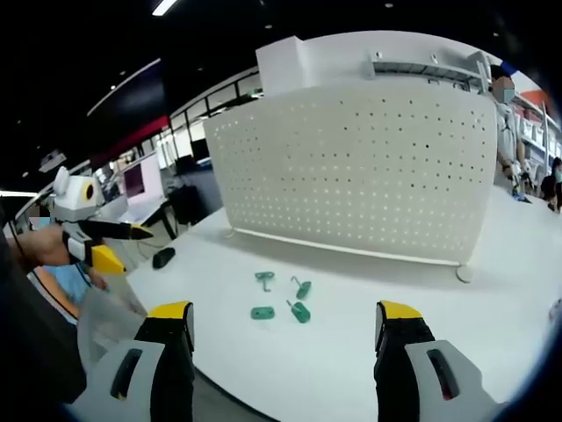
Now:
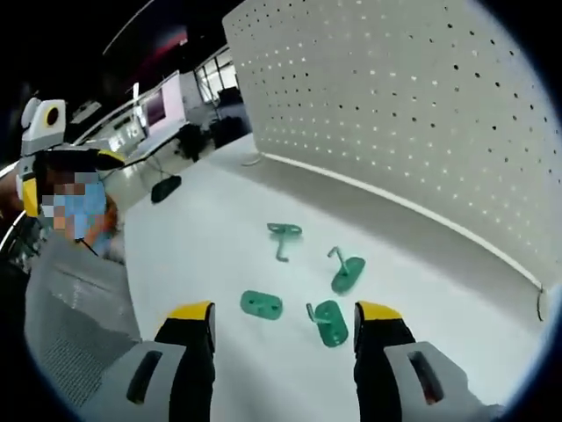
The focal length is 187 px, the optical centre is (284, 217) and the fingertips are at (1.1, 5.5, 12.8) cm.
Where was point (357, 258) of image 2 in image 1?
[308, 282]
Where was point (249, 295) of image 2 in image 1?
[255, 310]
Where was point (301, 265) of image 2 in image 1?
[279, 291]
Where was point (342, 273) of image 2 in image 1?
[301, 290]
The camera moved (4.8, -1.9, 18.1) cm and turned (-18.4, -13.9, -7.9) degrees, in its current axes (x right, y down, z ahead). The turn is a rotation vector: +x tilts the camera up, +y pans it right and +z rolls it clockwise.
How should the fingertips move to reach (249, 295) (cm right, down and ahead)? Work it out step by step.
In image 1: (255, 310)
Lens distortion: too large to triangulate
Estimated depth ≈ 17.6 cm
Right of the camera ≈ -3.5 cm
Down from the camera ≈ 8.0 cm
Offset = (right, down, depth) − fingertips = (-3.5, 8.0, 17.6) − (1.1, 5.5, 12.8) = (-4.6, 2.5, 4.8) cm
Is that point where the fingertips would close? no
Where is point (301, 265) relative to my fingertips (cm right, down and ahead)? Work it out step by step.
In image 1: (279, 291)
Lens distortion: too large to triangulate
Estimated depth ≈ 20.0 cm
Right of the camera ≈ 1.9 cm
Down from the camera ≈ 5.3 cm
Offset = (right, down, depth) − fingertips = (1.9, 5.3, 20.0) − (1.1, 5.5, 12.8) = (0.8, -0.2, 7.2) cm
Is that point where the fingertips would close? no
